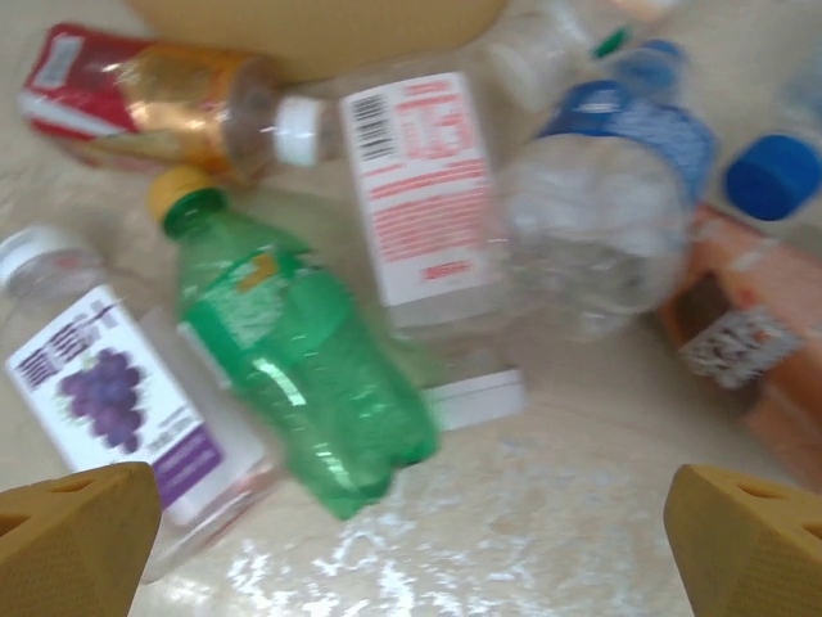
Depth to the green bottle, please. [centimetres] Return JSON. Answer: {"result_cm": 18.1}
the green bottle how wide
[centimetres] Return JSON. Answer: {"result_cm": 5.9}
